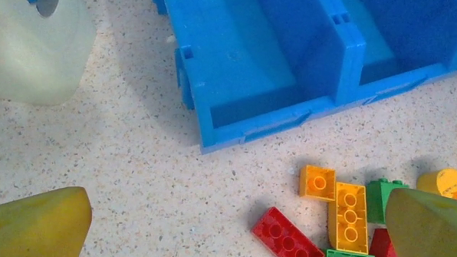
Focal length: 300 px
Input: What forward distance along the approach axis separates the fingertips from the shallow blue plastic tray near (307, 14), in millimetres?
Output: 247 mm
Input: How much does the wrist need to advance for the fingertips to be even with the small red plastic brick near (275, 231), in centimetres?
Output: 12.7 cm
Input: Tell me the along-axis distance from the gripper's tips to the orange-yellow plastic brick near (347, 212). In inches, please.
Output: 5.8 in
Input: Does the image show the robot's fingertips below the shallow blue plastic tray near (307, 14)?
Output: Yes
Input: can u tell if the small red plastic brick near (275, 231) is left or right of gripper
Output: Right
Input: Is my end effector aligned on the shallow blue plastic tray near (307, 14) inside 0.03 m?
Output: No
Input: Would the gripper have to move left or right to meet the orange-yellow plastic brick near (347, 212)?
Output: Right
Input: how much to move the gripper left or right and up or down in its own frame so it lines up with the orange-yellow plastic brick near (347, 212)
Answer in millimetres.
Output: 113 mm right / 169 mm down
